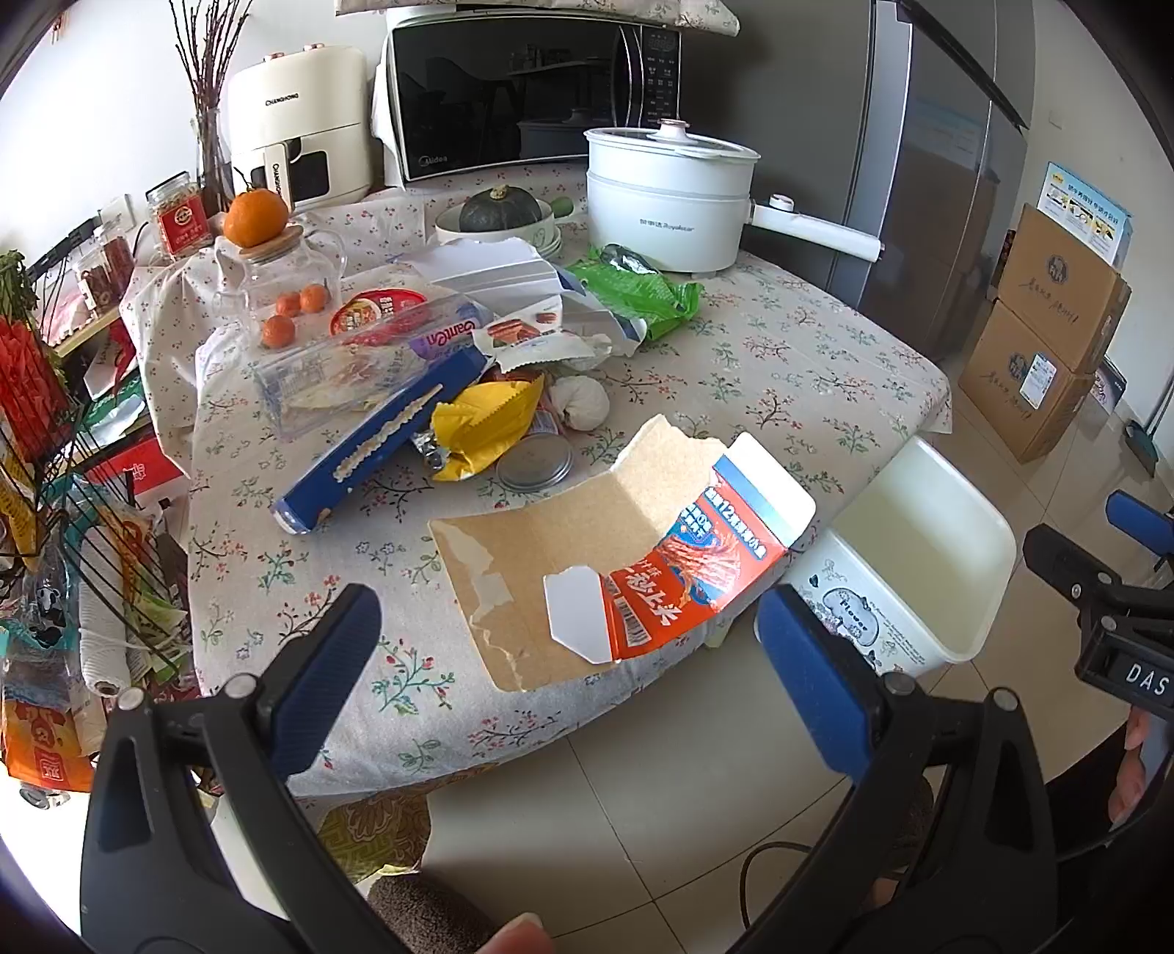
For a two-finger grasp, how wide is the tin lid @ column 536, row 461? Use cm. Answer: It's about 5.2cm across.
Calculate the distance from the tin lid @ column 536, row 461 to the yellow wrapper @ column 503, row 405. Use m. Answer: About 0.051m.
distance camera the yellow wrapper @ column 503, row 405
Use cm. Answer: It's 25.6cm away.
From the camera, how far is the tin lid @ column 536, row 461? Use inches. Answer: Its depth is about 11.5in.
